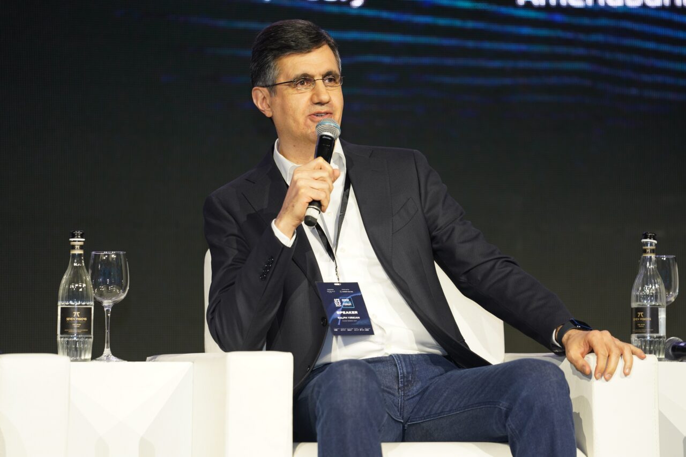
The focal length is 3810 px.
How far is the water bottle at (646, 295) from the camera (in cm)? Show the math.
Opposite edges: (649, 232), (648, 354)
Physical span across the line of sight ~ 25.3 cm
Apparent span = sqrt((649 - 648)**2 + (354 - 232)**2) = 122 px
Distance = focal length * physical span / apparent span = 3810 * 25.3 / 122 = 790.1 cm
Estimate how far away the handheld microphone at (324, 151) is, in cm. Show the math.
Opposite edges: (328, 118), (314, 226)
Physical span across the line of sight ~ 22.2 cm
Apparent span = sqrt((328 - 314)**2 + (226 - 118)**2) = 109 px
Distance = focal length * physical span / apparent span = 3810 * 22.2 / 109 = 776.0 cm
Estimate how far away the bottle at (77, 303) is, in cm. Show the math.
Opposite edges: (77, 230), (74, 361)
Physical span across the line of sight ~ 26.7 cm
Apparent span = sqrt((77 - 74)**2 + (361 - 230)**2) = 131 px
Distance = focal length * physical span / apparent span = 3810 * 26.7 / 131 = 776.5 cm
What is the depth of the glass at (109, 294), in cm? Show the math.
Opposite edges: (108, 251), (108, 361)
Physical span across the line of sight ~ 22.6 cm
Apparent span = 361 - 251 = 110 px
Distance = focal length * physical span / apparent span = 3810 * 22.6 / 110 = 782.8 cm
